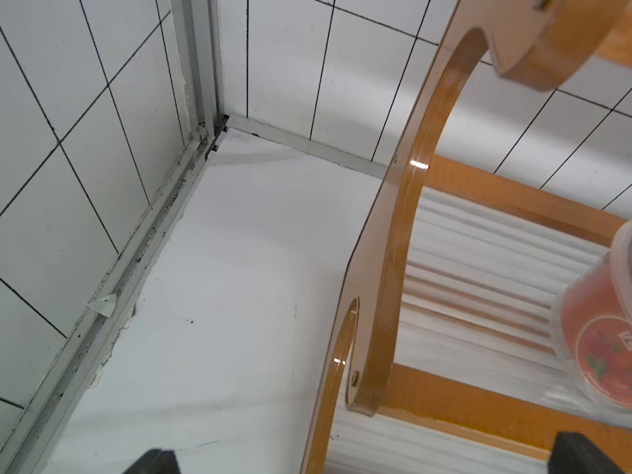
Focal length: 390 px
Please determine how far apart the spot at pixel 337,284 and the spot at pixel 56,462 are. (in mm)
233 millimetres
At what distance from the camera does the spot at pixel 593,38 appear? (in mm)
68 millimetres
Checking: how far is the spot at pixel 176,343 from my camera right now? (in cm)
31.5 centimetres
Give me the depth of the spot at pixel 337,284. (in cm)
36.0 centimetres
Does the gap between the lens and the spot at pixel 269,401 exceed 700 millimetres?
no
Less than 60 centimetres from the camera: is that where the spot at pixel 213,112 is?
yes
